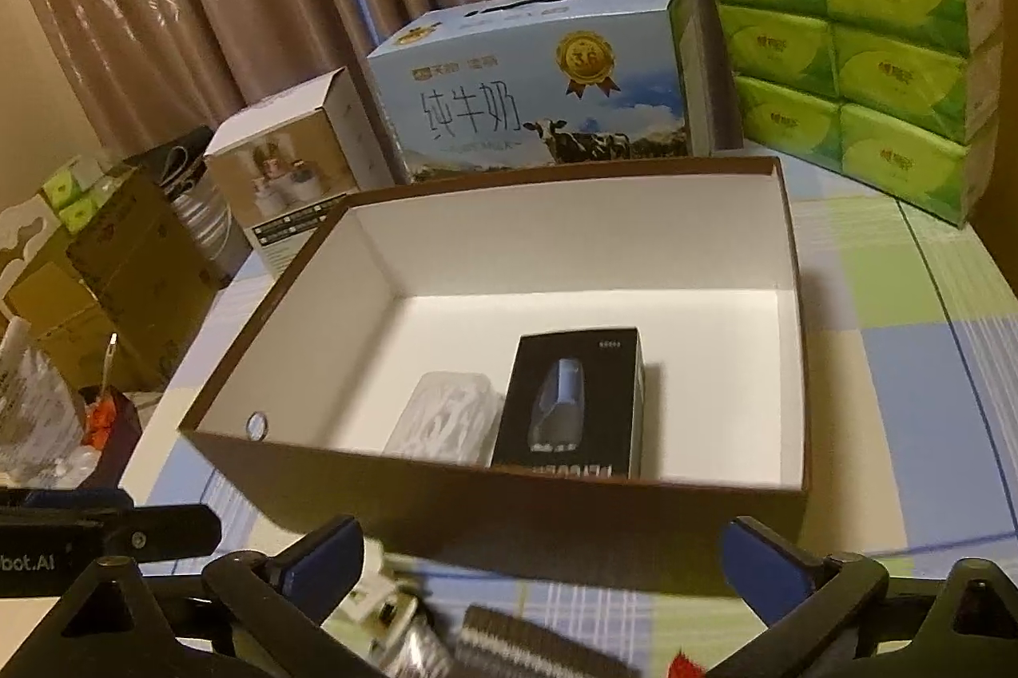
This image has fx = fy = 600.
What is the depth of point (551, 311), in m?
0.475
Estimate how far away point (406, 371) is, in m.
0.471
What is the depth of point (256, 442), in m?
0.285
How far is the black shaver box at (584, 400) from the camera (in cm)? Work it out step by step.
True size ≈ 8.3 cm
Edge pixels: (506, 396), (642, 404)
Size in the image = √((642 − 506)² + (404 − 396)²) = 136 px
Distance = focal length × true size / size in the image = 600 × 8.3 / 136 = 36.6 cm
